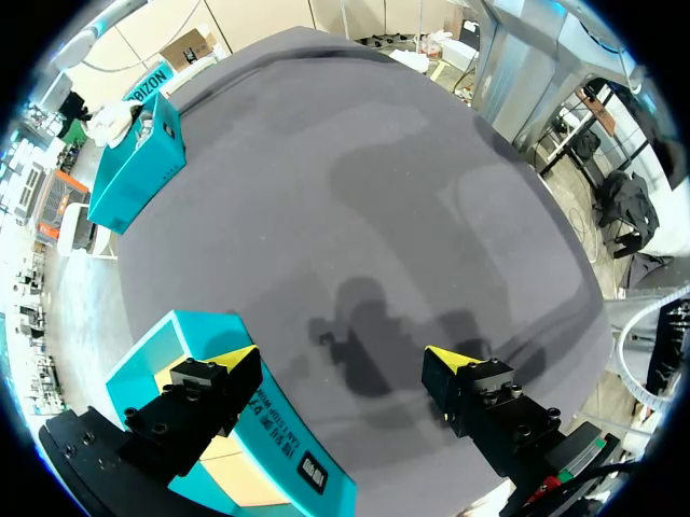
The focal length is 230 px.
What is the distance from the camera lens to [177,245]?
1.246ft

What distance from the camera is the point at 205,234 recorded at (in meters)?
0.374

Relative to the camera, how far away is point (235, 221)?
371 mm

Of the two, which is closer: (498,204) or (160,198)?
(498,204)

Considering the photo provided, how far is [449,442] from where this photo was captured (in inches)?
9.88

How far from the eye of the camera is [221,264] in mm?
356

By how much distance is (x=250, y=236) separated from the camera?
1.183ft

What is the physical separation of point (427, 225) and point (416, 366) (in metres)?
0.211

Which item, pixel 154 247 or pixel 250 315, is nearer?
pixel 250 315

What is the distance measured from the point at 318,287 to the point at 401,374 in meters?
0.175

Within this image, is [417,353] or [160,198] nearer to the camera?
[417,353]

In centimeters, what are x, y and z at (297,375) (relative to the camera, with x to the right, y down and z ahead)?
(-6.8, 16.5, 30.3)

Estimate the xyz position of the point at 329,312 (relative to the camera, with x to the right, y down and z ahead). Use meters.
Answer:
(-0.020, 0.070, 0.320)

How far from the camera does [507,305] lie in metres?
0.290

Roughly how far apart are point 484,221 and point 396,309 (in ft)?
0.691

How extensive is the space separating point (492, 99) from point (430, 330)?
768 mm

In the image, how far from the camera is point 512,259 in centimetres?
30.4

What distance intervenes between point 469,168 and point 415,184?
0.394 ft

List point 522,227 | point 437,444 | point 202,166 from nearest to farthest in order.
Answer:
1. point 437,444
2. point 522,227
3. point 202,166

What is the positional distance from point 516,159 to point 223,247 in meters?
0.609

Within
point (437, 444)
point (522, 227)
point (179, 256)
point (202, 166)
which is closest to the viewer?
point (437, 444)

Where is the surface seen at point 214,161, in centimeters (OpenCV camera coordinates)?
(-29.1, -23.2, 41.7)

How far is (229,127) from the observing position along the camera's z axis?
0.440 m
